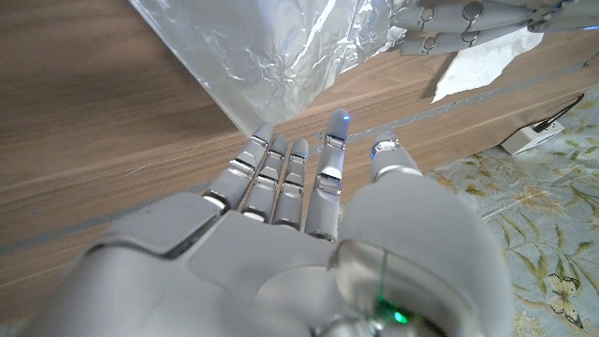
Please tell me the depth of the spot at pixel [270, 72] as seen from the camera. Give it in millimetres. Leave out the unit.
176
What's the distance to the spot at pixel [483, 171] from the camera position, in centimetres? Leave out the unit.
56.6
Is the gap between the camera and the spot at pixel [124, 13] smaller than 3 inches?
nope
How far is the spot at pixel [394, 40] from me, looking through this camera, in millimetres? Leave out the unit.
214
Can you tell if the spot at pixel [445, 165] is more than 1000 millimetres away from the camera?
nope
